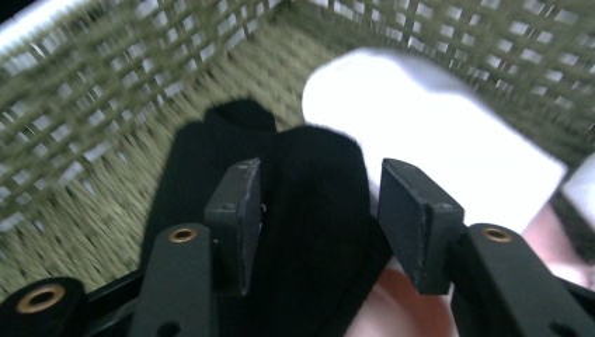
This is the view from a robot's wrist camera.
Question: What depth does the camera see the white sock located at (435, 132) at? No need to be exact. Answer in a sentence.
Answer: The white sock located at (435, 132) sits about 13 centimeters away.

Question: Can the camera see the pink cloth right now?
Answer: yep

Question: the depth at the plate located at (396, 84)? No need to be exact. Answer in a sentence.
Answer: No plate in view, so I can't say.

